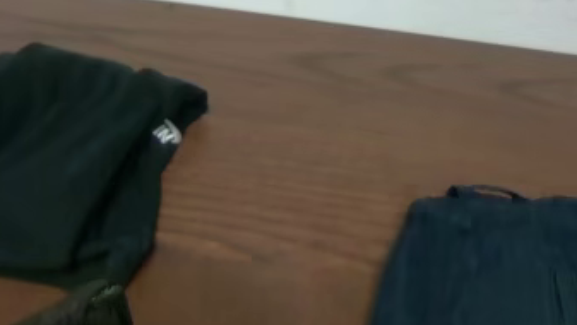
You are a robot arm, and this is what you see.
From the lens, point (x=71, y=91) is about 39.3 cm away.
When point (x=406, y=50) and point (x=83, y=228) are compared by distance to the camera, the closer is point (x=83, y=228).
Point (x=468, y=283) lies at roughly 30.1 cm from the camera.
Measured from the camera, point (x=146, y=300) is 30.3 cm away.
Relative to the camera, point (x=345, y=67) sits at a depth of 51.5 cm.
